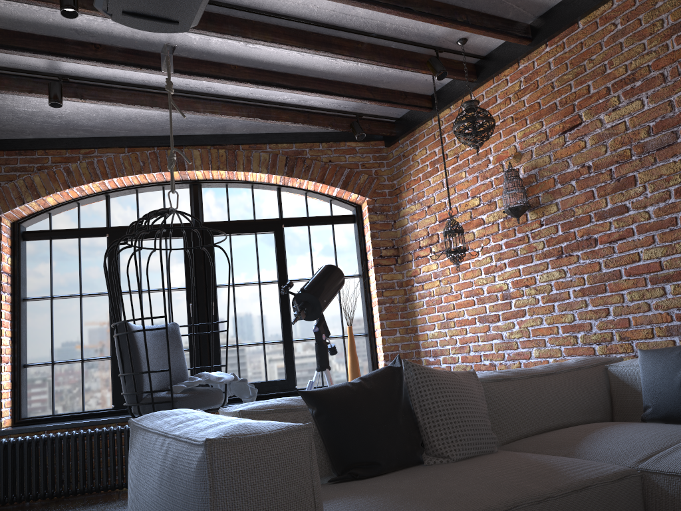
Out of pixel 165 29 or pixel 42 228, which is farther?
pixel 42 228

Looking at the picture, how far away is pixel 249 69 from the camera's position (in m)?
3.87

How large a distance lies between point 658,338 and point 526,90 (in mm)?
1722

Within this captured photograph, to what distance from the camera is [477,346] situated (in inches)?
165

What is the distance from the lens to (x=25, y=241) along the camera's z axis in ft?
15.8

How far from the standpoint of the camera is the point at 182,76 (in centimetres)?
366

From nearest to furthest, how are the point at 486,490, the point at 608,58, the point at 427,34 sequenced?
the point at 486,490 → the point at 608,58 → the point at 427,34

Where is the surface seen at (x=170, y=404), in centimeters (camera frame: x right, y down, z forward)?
(-86, 73, 297)

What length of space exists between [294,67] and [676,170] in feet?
7.77

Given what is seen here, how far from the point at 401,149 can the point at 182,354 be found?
258 cm

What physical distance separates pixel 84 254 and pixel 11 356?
3848cm

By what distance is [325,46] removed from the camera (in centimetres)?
356

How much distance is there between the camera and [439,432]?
81.6 inches

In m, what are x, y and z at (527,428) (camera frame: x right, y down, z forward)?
(0.81, 0.73, 2.54)

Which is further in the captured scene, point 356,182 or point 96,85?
point 356,182

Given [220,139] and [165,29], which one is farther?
[220,139]

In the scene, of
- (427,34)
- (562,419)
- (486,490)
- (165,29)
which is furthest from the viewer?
(427,34)

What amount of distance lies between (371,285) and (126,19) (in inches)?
128

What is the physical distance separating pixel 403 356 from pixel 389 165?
65.5 inches

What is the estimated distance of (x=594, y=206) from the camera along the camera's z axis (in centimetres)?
333

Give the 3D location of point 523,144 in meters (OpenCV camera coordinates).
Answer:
(1.18, -0.74, 3.80)

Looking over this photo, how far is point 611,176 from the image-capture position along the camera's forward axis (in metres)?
3.23

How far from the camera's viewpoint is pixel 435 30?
3.65 metres
